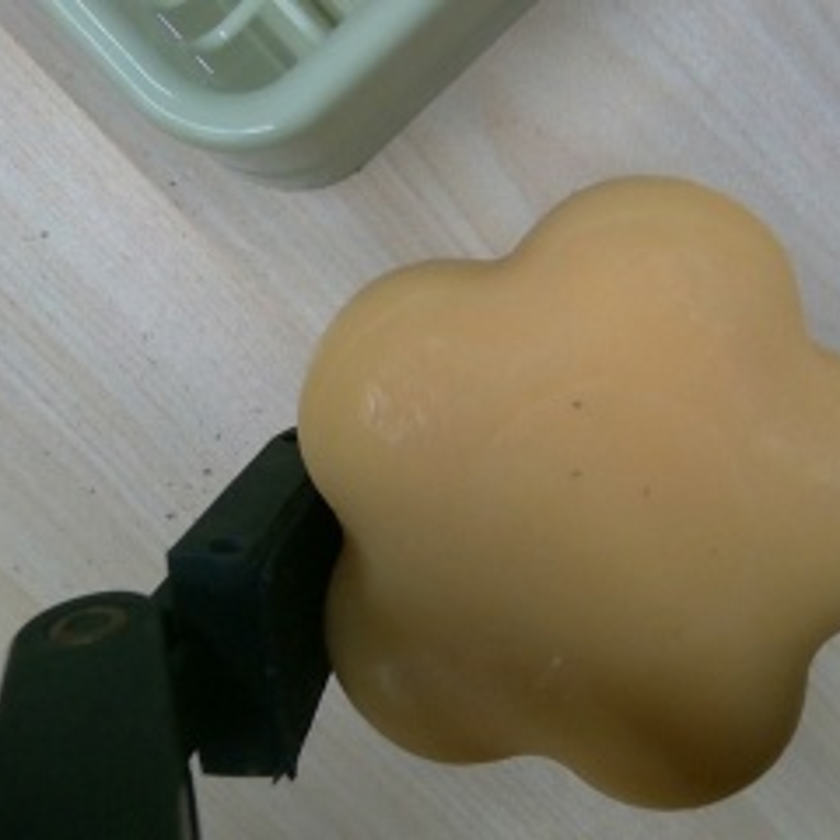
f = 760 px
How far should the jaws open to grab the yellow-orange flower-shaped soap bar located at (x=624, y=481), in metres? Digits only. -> 0.059
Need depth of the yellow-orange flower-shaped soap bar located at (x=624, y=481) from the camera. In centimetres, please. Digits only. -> 6.8
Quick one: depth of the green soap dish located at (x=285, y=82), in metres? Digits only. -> 0.113
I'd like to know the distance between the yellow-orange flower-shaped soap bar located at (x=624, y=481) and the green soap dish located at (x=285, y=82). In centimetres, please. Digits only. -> 8.5
